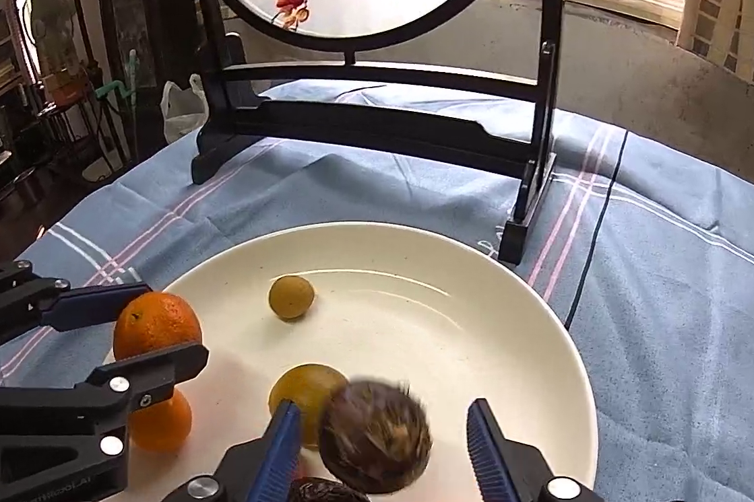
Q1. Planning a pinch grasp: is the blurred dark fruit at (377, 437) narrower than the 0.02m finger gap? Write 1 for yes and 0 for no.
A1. 0

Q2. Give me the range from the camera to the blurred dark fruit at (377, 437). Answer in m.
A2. 0.136m

